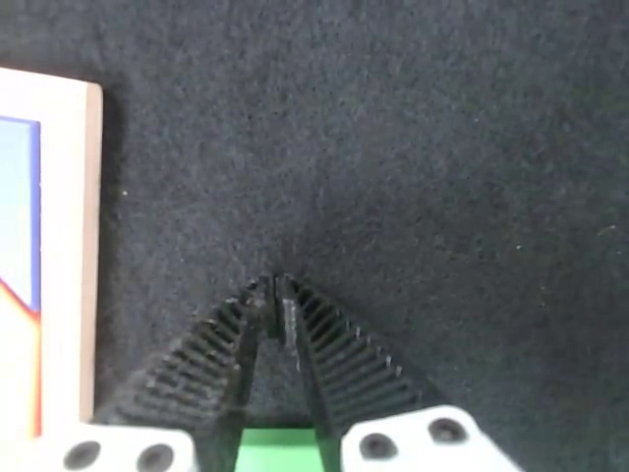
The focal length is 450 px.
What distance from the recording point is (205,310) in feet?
0.402

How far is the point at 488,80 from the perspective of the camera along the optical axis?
0.357ft

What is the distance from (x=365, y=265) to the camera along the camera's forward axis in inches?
4.70

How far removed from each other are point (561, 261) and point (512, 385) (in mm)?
38

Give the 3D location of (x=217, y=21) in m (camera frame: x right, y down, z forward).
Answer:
(-0.022, -0.050, 0.106)

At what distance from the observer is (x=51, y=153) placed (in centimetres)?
10.9

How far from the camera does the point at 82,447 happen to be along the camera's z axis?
7.5 cm

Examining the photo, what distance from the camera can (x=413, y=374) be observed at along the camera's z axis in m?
0.090

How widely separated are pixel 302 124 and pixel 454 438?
0.249 ft

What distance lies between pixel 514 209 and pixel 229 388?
8.2cm

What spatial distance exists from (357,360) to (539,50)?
8.5 centimetres

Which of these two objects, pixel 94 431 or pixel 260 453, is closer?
pixel 94 431

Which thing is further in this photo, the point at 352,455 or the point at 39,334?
the point at 39,334

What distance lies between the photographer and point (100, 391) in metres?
0.128

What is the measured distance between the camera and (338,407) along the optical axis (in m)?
0.085

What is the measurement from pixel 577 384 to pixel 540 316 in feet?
0.080

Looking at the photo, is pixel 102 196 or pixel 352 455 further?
pixel 102 196

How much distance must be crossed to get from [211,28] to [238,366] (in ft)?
0.256

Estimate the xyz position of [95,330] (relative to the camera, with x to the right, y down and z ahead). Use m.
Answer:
(-0.059, 0.028, 0.124)

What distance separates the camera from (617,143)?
112 millimetres

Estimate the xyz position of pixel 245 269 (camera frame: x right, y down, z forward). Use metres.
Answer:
(-0.017, 0.011, 0.120)
